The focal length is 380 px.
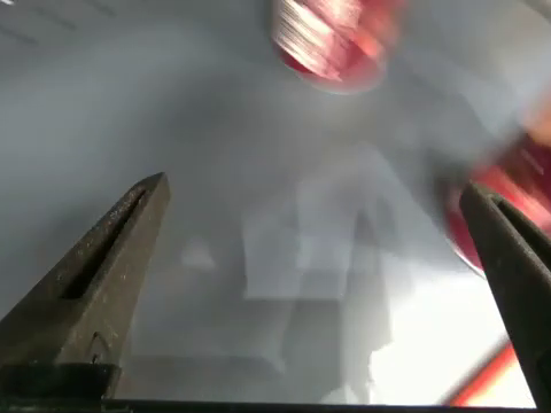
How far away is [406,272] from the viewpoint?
0.188 m

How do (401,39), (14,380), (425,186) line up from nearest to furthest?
1. (14,380)
2. (425,186)
3. (401,39)

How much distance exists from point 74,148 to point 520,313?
217 millimetres

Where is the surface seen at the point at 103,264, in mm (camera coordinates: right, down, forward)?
(-40, 13, 87)

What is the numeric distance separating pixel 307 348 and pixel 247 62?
17.6 centimetres

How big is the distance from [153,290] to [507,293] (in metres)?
0.145

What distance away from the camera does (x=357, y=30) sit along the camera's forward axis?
7.87 inches

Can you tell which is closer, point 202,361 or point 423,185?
point 202,361

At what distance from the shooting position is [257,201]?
20.1 centimetres

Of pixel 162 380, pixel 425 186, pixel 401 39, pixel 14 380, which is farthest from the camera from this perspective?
pixel 401 39

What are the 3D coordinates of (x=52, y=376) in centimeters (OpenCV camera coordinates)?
(-3.8, 2.9, 6.4)

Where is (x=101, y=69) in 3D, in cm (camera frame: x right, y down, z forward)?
(-10.6, -8.4, 23.1)

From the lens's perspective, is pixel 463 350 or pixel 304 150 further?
pixel 304 150

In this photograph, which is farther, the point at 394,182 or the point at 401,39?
the point at 401,39

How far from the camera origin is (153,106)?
8.79 inches

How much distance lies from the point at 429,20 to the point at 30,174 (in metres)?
0.279

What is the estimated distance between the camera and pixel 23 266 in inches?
7.15

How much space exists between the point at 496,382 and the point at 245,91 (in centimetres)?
20.5

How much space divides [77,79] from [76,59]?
0.050 feet

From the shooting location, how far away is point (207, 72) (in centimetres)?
23.6

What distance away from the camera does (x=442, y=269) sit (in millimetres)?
189

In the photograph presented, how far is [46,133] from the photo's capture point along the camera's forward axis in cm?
21.1

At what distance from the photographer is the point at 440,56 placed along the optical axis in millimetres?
254
